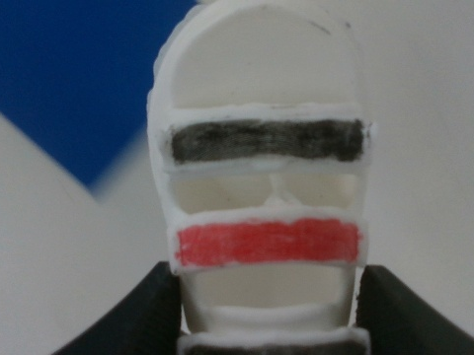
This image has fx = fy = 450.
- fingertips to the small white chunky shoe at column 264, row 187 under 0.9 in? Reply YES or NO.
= NO
